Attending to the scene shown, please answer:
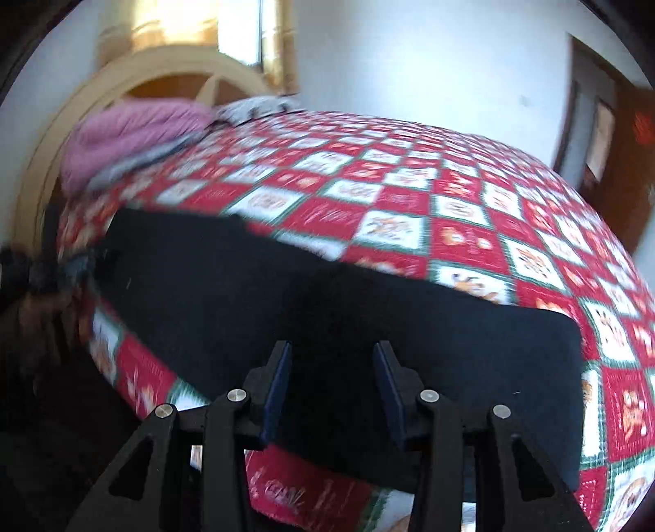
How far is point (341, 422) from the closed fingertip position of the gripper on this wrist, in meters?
0.049

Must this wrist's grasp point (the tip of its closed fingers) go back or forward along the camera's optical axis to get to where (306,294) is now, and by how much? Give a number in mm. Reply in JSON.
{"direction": "forward", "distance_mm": 65}

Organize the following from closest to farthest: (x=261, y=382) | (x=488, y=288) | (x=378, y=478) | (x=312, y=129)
(x=261, y=382), (x=378, y=478), (x=488, y=288), (x=312, y=129)

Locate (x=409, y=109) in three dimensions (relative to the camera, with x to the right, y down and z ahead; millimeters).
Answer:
(709, -1523, 1760)

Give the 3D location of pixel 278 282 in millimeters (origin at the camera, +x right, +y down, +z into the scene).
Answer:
(-42, 0, 205)

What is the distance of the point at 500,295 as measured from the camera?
0.192 metres

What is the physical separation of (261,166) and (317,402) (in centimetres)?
44.0

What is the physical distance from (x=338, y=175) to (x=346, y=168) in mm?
46

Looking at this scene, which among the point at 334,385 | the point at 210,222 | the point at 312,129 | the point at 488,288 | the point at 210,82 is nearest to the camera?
the point at 334,385

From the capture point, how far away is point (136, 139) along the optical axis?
49.0cm

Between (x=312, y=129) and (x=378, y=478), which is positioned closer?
(x=378, y=478)

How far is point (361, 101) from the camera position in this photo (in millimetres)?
1859

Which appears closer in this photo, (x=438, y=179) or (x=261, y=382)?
(x=261, y=382)

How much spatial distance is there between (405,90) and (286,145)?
1.871 m

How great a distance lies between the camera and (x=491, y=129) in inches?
61.55

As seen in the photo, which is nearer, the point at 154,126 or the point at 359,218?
the point at 359,218

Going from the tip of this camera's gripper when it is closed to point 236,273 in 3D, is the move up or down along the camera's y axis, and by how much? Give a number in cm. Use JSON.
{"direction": "up", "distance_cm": 4.3}

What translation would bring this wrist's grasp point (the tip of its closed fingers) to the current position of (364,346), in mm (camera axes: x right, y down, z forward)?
(22, 6, 34)

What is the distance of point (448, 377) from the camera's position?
0.140 m

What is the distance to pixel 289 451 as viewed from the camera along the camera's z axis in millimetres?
128

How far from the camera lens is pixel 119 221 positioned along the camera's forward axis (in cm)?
28.4

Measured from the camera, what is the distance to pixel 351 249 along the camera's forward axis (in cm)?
25.6

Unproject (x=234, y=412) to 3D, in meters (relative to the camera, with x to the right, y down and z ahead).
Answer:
(-0.031, 0.043, 0.071)

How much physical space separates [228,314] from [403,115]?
2344 mm

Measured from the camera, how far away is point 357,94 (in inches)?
71.62

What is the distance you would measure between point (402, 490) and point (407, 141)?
2.751ft

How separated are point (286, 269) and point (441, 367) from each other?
144mm
